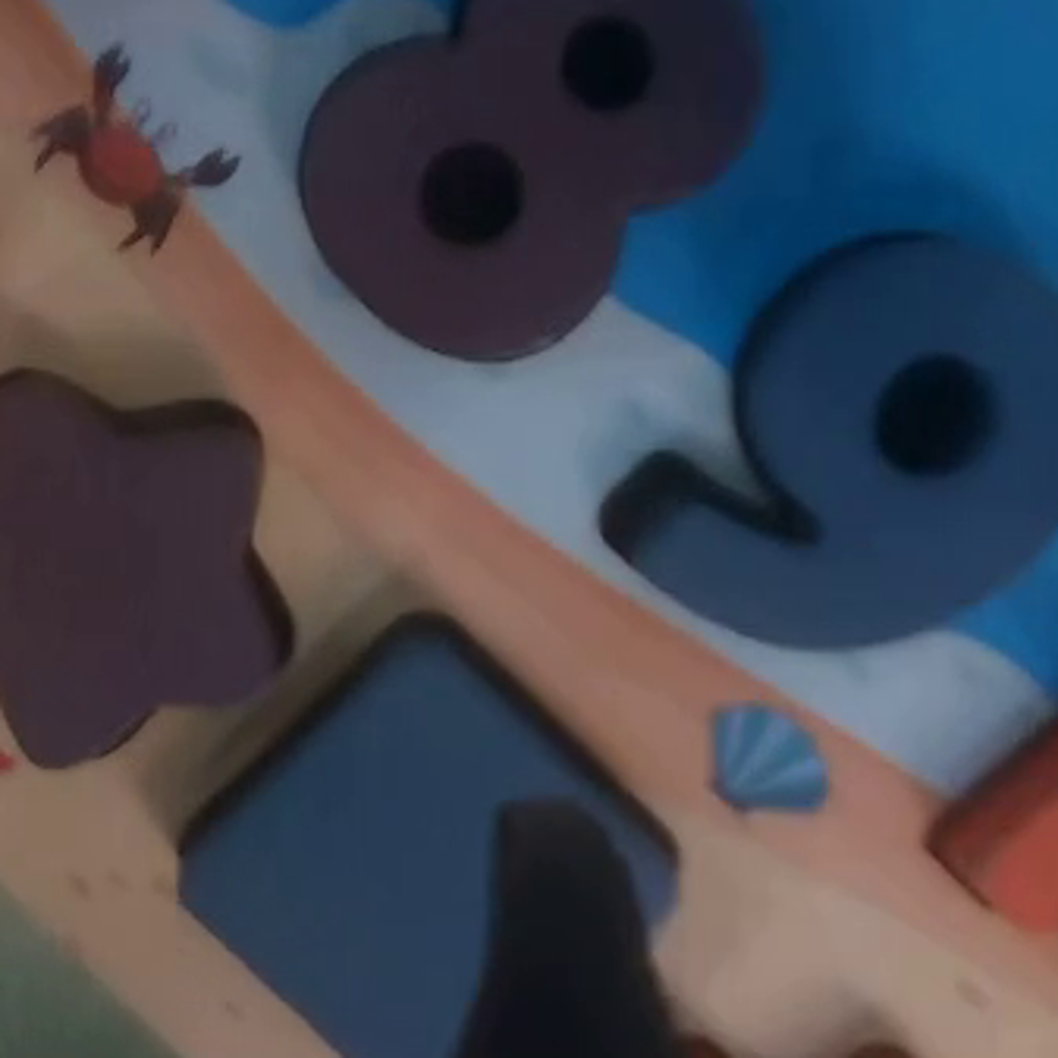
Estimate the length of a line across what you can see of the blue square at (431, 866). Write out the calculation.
True size ≈ 3.6 cm
Opposite edges: (294, 1004), (564, 733)
Size in pixels = √((564 - 294)² + (1004 - 733)²) = 383 px
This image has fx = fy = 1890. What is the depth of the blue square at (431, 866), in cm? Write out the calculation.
Depth = focal length · true size / size in pixels = 1890 · 3.6 / 383 = 17.8 cm
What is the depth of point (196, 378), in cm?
17.2
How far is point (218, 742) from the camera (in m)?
0.177
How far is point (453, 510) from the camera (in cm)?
17.2
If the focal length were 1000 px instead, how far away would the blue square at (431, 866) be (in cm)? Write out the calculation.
Depth = focal length · true size / size in pixels = 1000 · 3.6 / 383 = 9.4 cm
